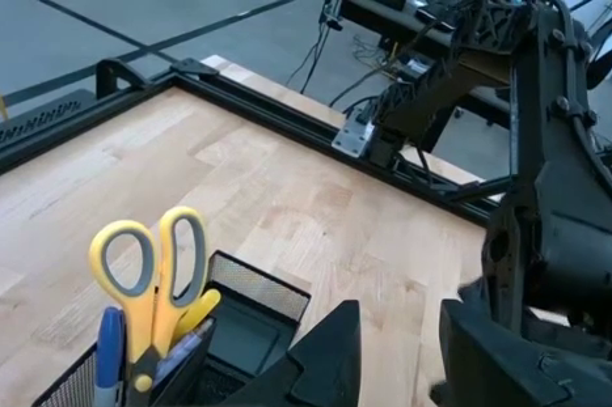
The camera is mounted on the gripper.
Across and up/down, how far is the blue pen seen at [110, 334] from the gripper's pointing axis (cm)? Left: 15.2 centimetres and down: 7.8 centimetres
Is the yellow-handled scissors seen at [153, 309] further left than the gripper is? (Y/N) Y
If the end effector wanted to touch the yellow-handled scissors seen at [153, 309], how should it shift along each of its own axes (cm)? Left: 13.8 centimetres, down: 7.6 centimetres and forward: 13.7 centimetres
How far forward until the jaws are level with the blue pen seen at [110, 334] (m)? 0.112 metres
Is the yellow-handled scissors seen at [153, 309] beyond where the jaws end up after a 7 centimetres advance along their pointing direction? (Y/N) Y
